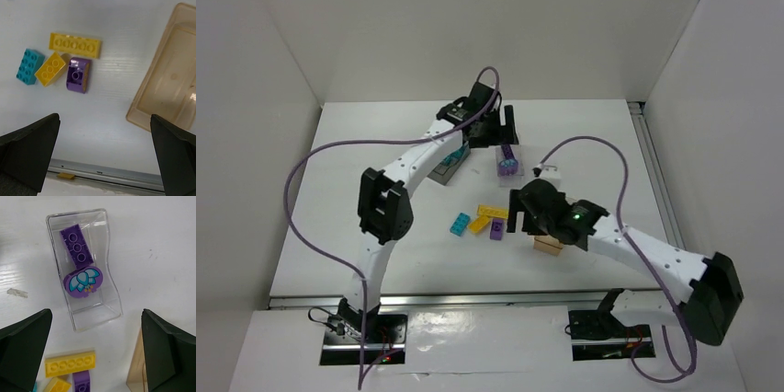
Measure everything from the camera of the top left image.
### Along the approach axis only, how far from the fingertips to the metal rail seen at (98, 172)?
1.2 centimeters.

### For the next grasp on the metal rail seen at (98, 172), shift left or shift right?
Left.

